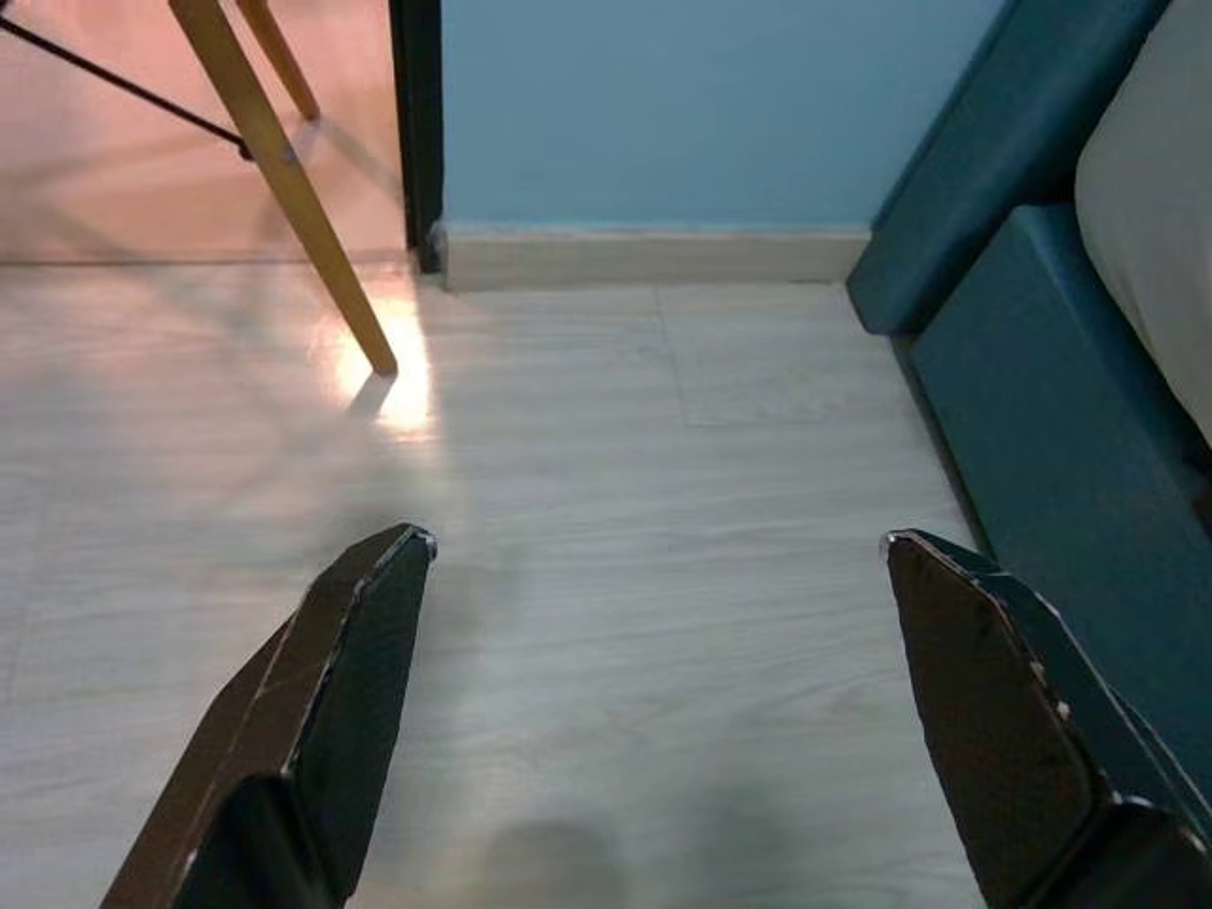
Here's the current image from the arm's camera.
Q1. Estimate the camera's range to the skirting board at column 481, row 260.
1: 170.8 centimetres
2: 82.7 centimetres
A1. 2

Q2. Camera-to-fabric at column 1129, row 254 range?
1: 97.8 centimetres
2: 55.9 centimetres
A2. 2

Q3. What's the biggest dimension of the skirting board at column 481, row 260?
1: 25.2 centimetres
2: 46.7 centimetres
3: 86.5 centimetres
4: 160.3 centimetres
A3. 2

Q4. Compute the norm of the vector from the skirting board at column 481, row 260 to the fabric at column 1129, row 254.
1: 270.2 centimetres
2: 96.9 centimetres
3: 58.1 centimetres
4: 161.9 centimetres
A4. 3

